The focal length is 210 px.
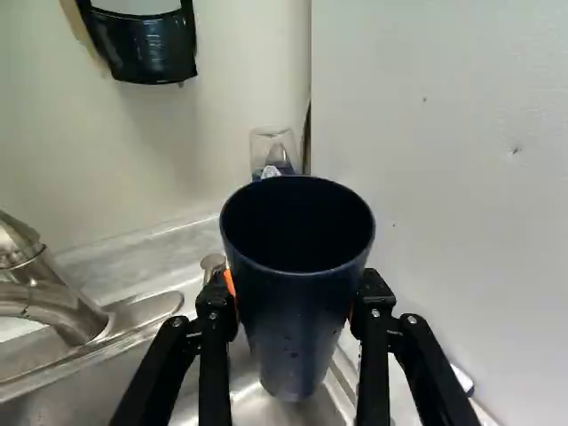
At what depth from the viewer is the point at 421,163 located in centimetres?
21.8

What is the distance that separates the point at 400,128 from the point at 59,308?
1.465ft

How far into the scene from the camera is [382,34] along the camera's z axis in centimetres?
21.4

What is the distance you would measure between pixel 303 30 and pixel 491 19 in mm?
294

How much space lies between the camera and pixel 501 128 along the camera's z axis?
6.06 inches

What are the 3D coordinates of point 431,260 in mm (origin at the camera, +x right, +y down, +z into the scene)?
(157, 44, 237)

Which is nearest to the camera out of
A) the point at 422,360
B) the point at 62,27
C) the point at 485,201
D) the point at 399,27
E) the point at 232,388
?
the point at 422,360

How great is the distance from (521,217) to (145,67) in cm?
36.8

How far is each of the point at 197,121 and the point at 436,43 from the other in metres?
0.32

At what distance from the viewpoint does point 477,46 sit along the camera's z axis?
15.2 cm

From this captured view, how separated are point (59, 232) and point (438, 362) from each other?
0.49 meters

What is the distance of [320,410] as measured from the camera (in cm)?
26.2

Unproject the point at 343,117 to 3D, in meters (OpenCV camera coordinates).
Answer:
(0.073, -0.146, 0.298)

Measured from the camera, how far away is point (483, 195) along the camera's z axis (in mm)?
177

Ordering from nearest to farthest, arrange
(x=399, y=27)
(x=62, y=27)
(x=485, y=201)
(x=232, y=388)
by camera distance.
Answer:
(x=485, y=201) → (x=399, y=27) → (x=62, y=27) → (x=232, y=388)

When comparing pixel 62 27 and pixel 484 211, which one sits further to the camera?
pixel 62 27

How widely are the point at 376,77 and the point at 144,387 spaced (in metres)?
0.32

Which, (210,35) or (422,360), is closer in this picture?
(422,360)

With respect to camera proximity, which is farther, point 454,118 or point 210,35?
point 210,35

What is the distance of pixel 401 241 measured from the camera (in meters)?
0.27

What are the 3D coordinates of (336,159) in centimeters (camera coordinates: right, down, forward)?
(7.1, -9.9, 33.8)

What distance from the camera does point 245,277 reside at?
8.7 centimetres

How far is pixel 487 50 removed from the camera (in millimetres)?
147
